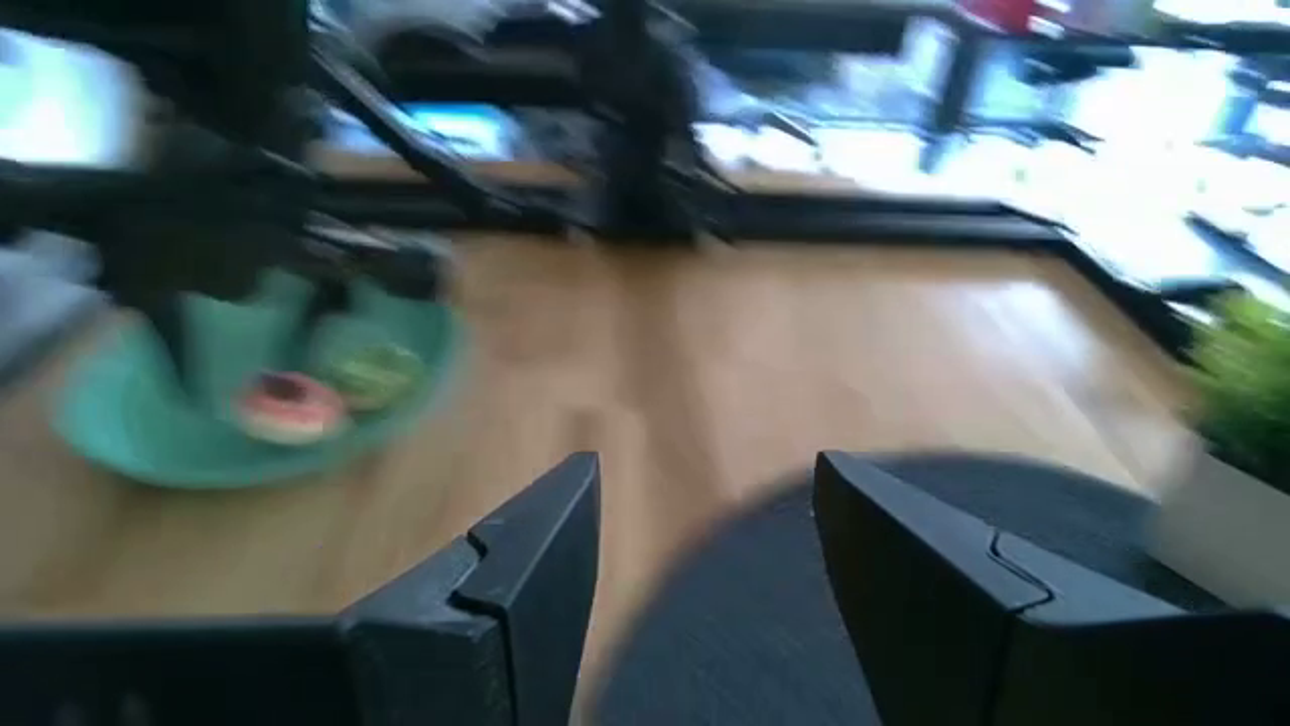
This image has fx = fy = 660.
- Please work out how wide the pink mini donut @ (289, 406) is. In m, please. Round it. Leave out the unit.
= 0.03
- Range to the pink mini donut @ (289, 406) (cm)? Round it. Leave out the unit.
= 32
